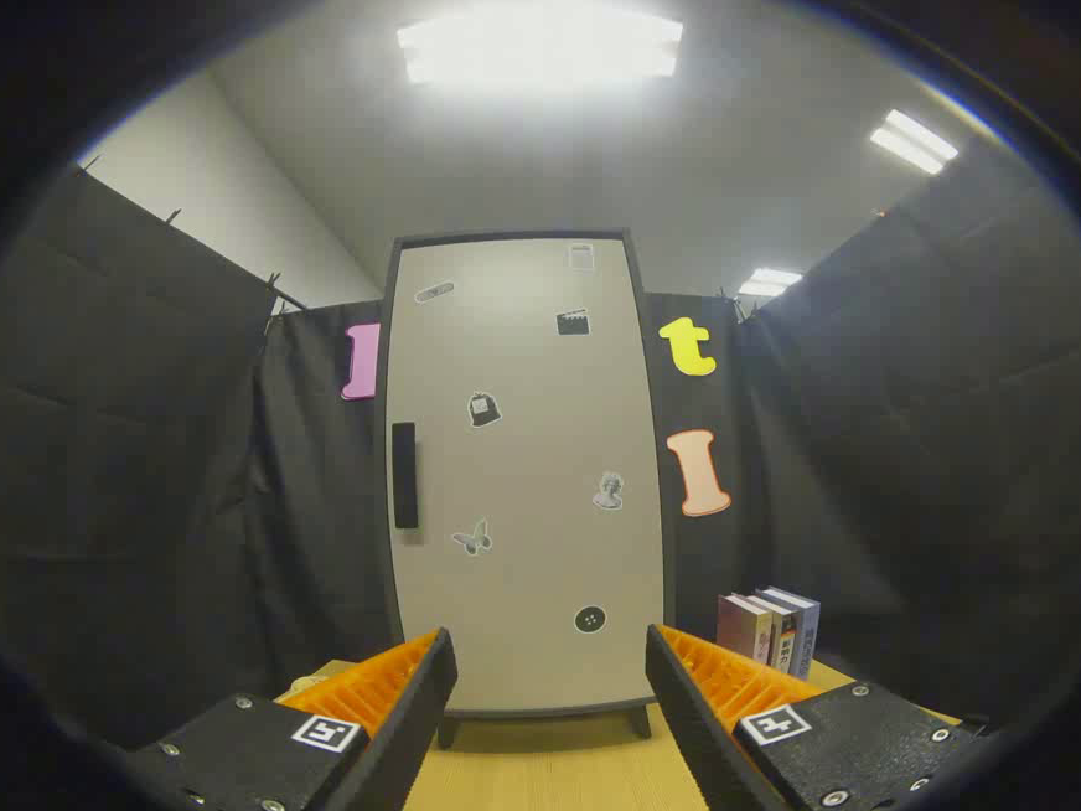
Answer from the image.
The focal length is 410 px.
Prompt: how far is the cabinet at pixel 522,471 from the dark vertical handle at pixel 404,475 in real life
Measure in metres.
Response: about 0.150 metres

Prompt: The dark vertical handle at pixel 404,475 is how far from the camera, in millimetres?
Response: about 487 millimetres

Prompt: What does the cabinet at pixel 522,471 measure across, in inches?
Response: about 13.9 inches

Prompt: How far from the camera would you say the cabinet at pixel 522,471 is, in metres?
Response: about 0.512 metres

